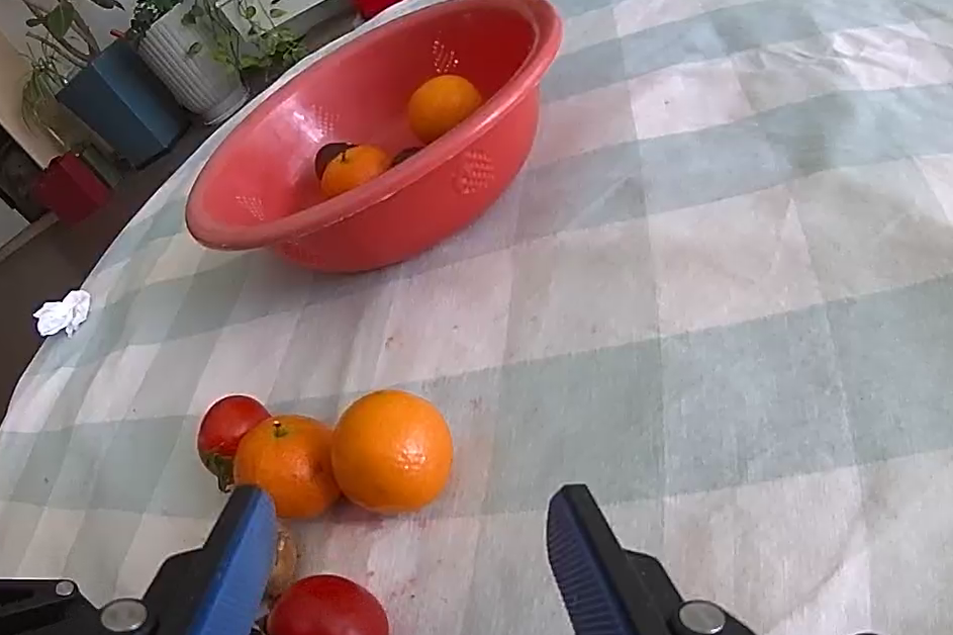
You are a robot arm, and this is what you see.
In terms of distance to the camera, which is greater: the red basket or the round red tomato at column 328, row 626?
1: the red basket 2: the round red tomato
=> 1
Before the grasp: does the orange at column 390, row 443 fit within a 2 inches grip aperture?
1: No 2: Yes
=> 2
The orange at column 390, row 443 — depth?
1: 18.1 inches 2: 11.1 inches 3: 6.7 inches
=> 3
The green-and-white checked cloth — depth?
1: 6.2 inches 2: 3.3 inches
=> 1
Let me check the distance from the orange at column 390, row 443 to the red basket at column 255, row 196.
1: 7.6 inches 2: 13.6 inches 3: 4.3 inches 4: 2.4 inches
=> 1
